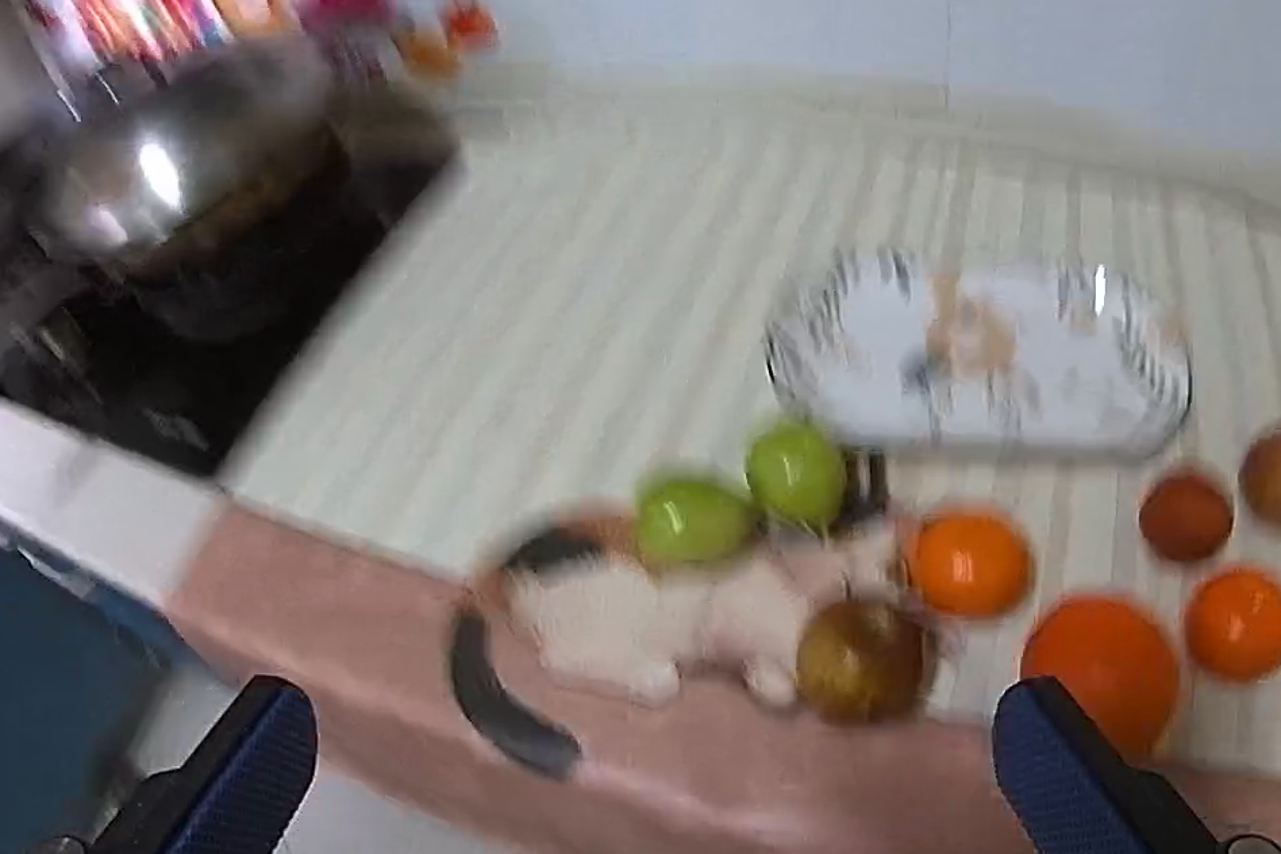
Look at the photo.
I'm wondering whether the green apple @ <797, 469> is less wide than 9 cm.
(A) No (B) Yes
(B)
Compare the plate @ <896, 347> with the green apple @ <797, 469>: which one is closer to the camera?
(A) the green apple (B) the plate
(A)
